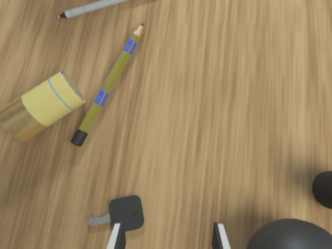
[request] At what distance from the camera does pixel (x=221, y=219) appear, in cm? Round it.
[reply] 19 cm
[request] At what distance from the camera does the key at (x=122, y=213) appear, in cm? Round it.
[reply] 20 cm
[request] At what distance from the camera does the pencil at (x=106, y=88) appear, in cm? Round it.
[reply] 22 cm
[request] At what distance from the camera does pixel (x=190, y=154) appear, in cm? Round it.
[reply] 21 cm
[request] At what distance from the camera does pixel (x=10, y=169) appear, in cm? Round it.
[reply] 22 cm
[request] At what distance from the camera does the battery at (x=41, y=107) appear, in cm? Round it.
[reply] 20 cm
